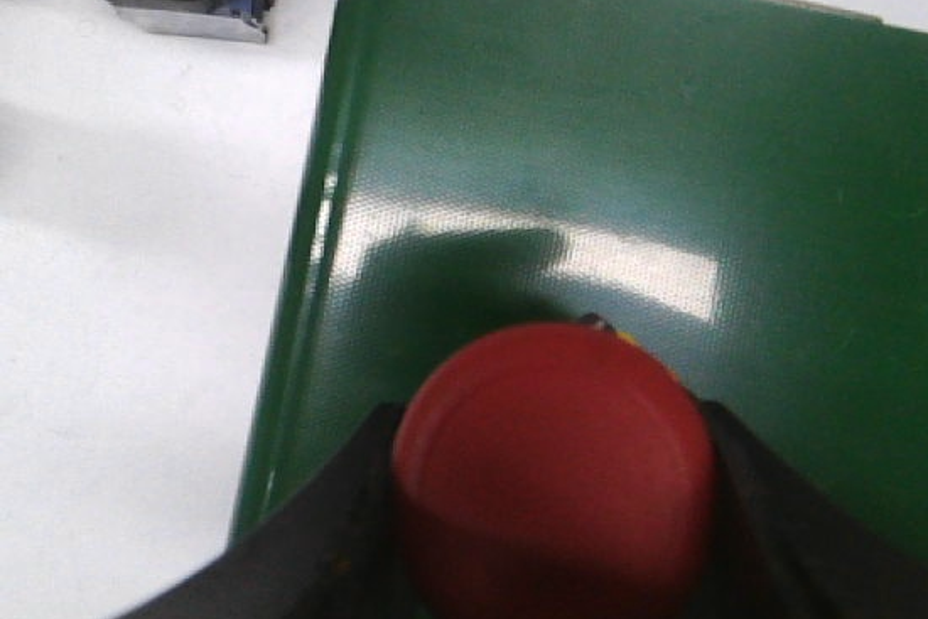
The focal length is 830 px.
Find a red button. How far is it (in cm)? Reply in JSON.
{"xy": [552, 452], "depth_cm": 9.6}
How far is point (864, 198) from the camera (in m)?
0.171
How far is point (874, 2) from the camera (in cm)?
24.4
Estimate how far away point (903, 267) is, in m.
0.172
